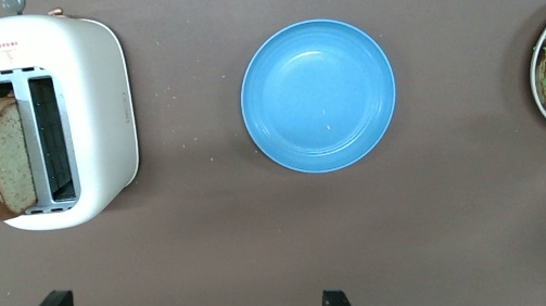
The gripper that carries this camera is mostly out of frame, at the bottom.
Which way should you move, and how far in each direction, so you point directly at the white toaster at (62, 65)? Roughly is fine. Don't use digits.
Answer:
Left: fifteen centimetres; up: eleven centimetres.
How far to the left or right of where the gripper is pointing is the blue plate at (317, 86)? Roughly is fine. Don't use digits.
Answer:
Right: thirteen centimetres.
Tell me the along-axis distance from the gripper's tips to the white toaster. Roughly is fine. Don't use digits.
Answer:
Twenty-six centimetres.
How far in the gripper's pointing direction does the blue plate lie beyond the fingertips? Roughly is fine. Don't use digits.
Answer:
Forty centimetres.
